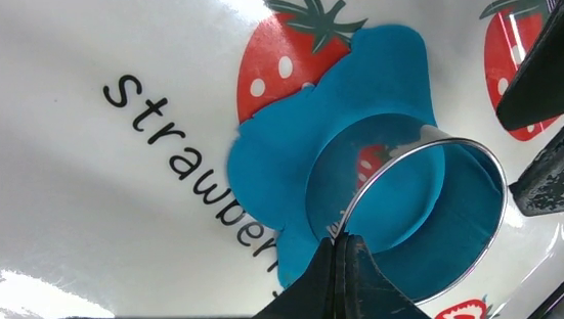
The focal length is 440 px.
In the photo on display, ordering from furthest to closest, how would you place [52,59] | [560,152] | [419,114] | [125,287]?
1. [419,114]
2. [125,287]
3. [52,59]
4. [560,152]

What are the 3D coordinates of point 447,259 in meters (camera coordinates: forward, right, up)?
(0.171, 0.068, -0.041)

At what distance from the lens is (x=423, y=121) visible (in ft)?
0.589

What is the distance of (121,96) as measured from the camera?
0.147 meters

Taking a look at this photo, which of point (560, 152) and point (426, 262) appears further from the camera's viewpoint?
point (426, 262)

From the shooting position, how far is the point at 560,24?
0.125 meters

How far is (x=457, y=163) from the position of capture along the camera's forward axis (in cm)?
17.1

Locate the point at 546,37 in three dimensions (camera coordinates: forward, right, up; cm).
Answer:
(13.0, 8.2, 3.8)

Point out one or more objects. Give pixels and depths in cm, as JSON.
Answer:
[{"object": "white strawberry-print mat", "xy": [57, 200], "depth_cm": 14.9}, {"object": "soft bright-blue modelling-clay dough", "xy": [384, 66], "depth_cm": 17.4}]

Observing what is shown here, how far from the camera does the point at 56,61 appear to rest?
14.0 centimetres

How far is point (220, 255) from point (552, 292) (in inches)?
7.81

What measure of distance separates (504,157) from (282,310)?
16.9 centimetres

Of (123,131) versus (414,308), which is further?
(123,131)

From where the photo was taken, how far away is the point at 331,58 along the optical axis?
166mm

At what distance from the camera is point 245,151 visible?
16.4cm

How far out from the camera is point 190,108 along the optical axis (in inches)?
6.10

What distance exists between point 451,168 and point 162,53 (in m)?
0.116
